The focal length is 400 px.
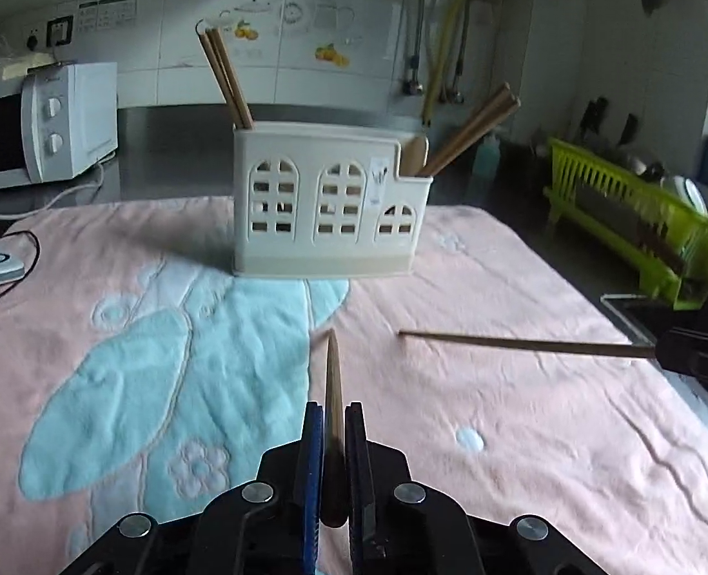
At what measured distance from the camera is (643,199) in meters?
0.561

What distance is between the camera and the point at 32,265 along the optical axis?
0.344 m

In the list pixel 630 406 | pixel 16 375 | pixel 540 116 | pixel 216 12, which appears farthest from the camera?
pixel 540 116

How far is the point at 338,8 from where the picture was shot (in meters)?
0.909

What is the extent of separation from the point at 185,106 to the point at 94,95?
11.75 inches

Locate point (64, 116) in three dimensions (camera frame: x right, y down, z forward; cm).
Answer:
(-55.2, -34.6, 56.8)

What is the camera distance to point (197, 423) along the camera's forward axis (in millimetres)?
223

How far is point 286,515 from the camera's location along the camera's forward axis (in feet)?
0.236

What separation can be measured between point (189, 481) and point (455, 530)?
6.94 inches

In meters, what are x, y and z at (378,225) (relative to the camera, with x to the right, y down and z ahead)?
(0.025, -0.061, 0.391)

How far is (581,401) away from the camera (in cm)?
28.5

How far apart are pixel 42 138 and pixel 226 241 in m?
0.541

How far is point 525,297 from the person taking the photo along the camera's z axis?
425 mm

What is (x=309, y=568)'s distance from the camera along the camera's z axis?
0.204 ft

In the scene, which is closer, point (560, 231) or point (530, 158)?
point (560, 231)

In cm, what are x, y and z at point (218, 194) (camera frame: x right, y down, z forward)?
(-22.1, -15.5, 61.9)

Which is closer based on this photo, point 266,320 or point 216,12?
point 266,320

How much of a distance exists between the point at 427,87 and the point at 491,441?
3.617ft

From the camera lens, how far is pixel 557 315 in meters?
0.399

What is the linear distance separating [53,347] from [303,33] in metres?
1.014

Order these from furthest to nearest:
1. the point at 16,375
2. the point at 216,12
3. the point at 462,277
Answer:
the point at 216,12 → the point at 462,277 → the point at 16,375

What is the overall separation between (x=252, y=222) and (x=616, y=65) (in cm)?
114.8
